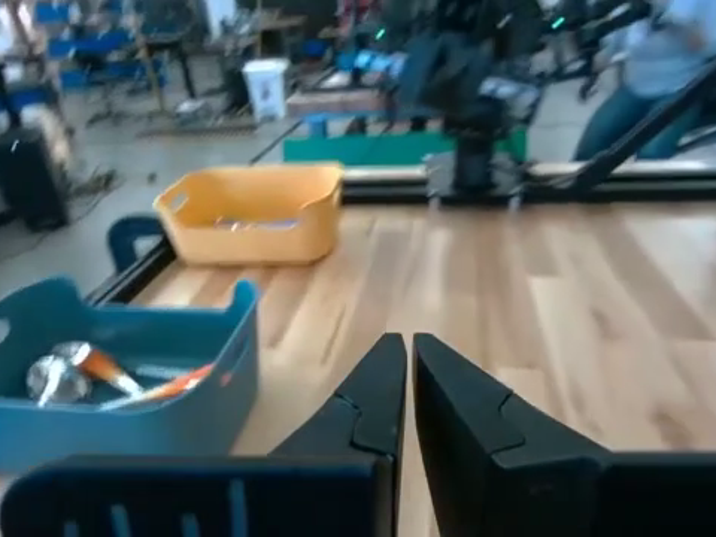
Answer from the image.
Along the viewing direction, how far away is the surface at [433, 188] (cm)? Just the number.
67.8
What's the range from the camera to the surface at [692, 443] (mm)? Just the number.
294
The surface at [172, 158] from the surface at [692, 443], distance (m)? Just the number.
4.576
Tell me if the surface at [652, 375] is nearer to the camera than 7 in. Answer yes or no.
No.
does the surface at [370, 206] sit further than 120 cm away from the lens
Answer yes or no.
No.
